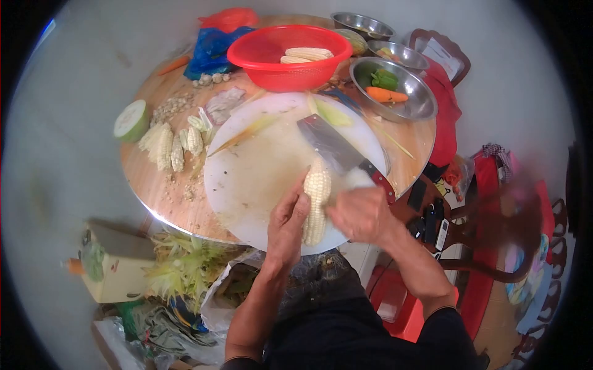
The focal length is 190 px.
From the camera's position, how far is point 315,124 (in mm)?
441

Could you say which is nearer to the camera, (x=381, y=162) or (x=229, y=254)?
(x=381, y=162)

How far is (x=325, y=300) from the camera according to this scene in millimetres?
401

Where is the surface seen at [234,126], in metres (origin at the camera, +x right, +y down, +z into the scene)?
(-0.140, -0.157, 0.449)

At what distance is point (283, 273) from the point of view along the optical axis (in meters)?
0.28

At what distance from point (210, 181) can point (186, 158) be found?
0.413 feet

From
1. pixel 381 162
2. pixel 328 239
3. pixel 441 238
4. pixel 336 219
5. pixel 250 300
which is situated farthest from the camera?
pixel 441 238

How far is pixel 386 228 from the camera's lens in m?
0.27

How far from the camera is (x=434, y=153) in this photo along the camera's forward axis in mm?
831

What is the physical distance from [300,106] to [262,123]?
0.364 feet

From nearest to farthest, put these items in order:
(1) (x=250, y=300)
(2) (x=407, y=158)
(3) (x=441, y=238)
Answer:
(1) (x=250, y=300) < (2) (x=407, y=158) < (3) (x=441, y=238)

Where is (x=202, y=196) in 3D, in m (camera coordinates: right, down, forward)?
(-0.211, 0.019, 0.421)

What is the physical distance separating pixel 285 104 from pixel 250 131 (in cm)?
12.6

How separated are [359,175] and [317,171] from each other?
0.16 metres

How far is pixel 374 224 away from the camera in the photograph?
241mm

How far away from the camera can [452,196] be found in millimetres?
1102

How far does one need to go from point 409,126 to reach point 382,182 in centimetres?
26.9

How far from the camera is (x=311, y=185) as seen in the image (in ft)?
0.90

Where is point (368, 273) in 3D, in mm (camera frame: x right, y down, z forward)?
(466, 505, 984)

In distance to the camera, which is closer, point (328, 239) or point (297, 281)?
point (328, 239)

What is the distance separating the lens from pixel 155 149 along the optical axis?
16.81 inches

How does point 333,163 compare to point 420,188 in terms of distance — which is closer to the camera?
point 333,163

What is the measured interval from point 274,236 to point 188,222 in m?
0.25
